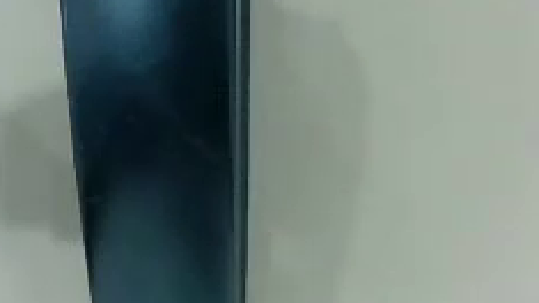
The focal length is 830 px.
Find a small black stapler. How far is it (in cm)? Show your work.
Location: (159, 166)
Endpoints: (72, 142), (247, 144)
Size in pixels = √((247 - 72)² + (144 - 142)²) = 175 px
Physical size ≈ 2.9 cm
Depth = focal length × physical size / size in pixels = 830 × 2.9 / 175 = 13.8 cm
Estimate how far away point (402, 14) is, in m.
0.177
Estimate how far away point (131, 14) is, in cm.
12.4
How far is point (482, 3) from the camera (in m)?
0.176
